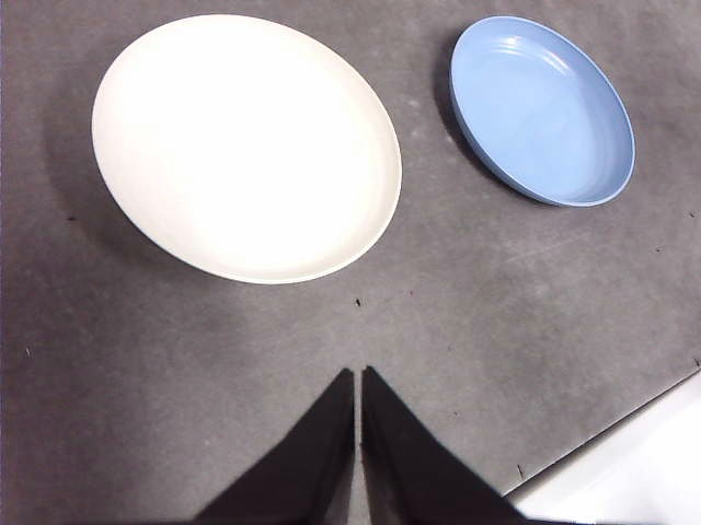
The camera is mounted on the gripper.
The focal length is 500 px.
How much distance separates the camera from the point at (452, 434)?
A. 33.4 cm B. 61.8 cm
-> A
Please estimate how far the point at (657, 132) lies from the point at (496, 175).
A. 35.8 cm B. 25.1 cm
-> B
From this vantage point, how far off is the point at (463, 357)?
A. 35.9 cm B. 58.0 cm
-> A
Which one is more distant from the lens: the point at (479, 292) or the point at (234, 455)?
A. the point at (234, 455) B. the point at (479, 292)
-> B
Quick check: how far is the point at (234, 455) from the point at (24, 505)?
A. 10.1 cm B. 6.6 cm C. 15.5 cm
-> A
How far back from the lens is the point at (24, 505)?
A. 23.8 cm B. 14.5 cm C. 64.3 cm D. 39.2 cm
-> A
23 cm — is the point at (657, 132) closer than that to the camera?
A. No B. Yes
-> A
